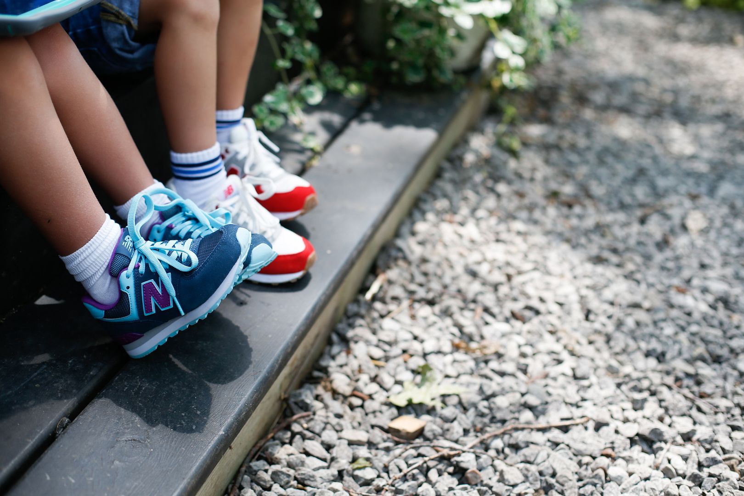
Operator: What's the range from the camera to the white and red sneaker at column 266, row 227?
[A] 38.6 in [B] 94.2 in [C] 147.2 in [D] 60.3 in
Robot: A
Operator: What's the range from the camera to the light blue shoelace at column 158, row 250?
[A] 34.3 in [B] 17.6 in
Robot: A
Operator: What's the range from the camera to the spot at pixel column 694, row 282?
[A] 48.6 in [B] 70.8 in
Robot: A
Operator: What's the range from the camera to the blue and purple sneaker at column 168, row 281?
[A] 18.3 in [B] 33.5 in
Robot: B
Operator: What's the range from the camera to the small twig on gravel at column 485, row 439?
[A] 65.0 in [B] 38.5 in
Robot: B
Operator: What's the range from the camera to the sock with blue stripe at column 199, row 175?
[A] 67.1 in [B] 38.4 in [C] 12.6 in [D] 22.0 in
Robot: B
